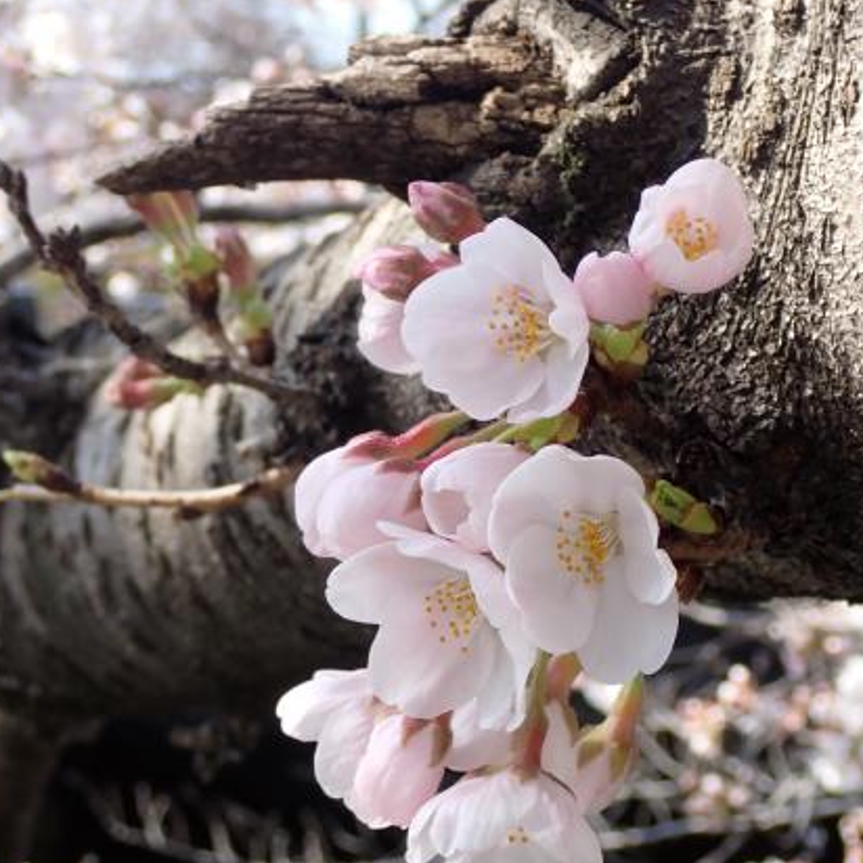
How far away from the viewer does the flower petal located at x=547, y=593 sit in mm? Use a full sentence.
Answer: The flower petal located at x=547, y=593 is at a depth of 248 mm.
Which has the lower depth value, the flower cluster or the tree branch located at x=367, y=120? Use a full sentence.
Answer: Of the tree branch located at x=367, y=120 and the flower cluster, the one nearer the lens is the flower cluster.
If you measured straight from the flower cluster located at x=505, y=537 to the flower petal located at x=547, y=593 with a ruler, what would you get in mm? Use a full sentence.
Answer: The flower petal located at x=547, y=593 lies at a distance from the flower cluster located at x=505, y=537 of about 11 mm.
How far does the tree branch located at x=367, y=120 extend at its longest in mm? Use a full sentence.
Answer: The object referred to as the tree branch located at x=367, y=120 is roughly 83 mm long.
